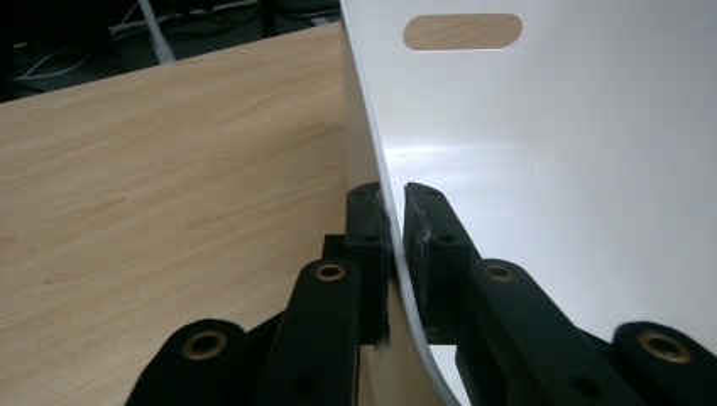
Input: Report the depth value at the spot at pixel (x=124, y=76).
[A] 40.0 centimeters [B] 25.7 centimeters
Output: [A] 40.0 centimeters
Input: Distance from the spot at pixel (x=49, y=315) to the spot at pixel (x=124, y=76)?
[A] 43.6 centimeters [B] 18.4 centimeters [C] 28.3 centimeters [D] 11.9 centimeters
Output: [C] 28.3 centimeters
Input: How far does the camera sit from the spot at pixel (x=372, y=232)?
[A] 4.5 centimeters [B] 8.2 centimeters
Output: [B] 8.2 centimeters
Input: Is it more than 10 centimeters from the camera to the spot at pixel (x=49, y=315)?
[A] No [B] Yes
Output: [B] Yes
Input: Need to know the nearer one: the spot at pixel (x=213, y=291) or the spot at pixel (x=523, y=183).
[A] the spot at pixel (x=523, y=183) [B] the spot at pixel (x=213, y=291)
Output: [B] the spot at pixel (x=213, y=291)
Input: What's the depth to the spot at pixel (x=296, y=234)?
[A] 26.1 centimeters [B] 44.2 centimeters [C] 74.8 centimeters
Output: [A] 26.1 centimeters
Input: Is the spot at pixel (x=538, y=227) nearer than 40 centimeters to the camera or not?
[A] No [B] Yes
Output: [B] Yes
